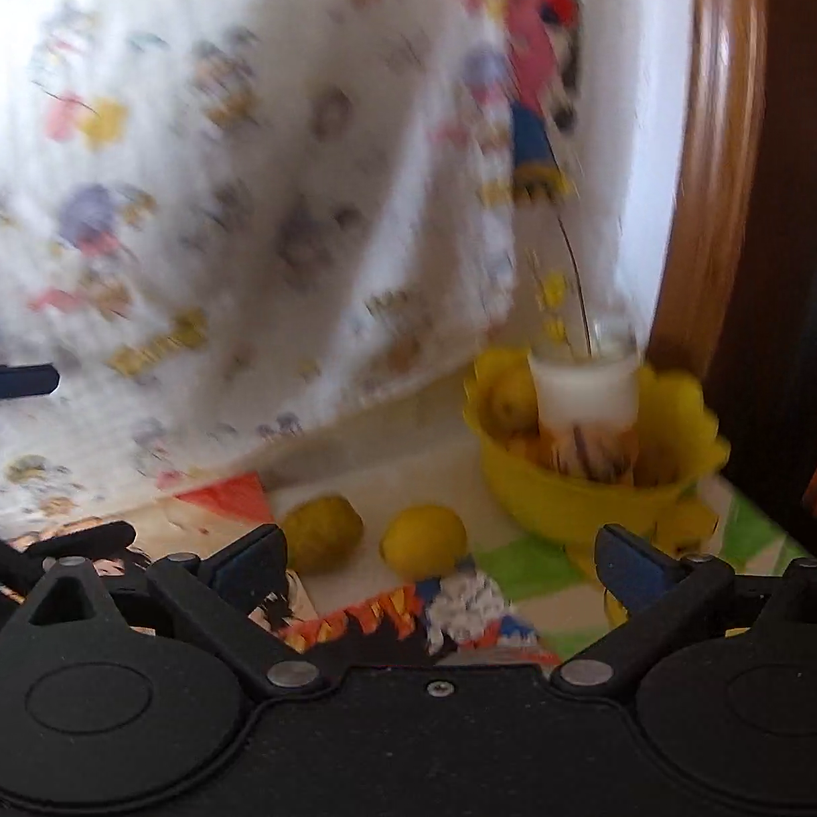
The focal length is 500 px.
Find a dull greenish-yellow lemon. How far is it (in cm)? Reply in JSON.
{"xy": [323, 532], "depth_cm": 33.2}
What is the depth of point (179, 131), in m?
0.222
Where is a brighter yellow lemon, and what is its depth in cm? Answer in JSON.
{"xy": [424, 540], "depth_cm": 33.5}
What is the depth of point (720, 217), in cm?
36.2
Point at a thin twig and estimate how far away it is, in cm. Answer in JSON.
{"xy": [578, 284], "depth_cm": 38.7}
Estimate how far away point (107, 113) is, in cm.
19.8
